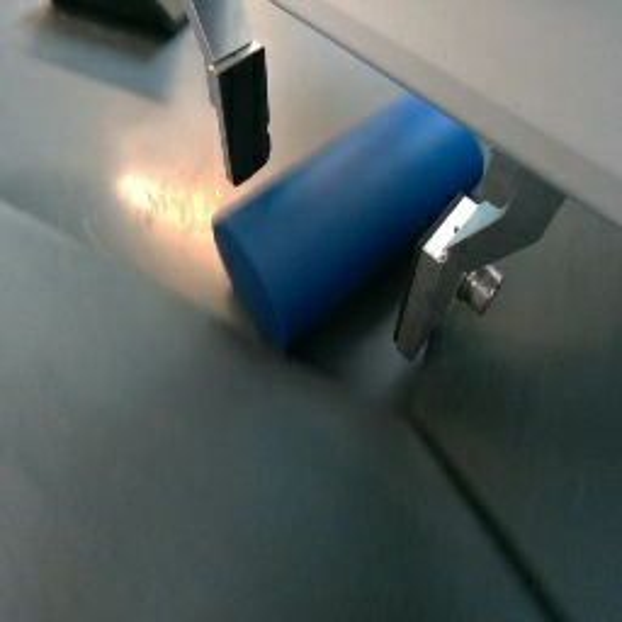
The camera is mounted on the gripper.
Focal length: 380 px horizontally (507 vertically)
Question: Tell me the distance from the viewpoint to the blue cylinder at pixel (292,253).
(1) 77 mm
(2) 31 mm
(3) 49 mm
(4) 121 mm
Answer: 4

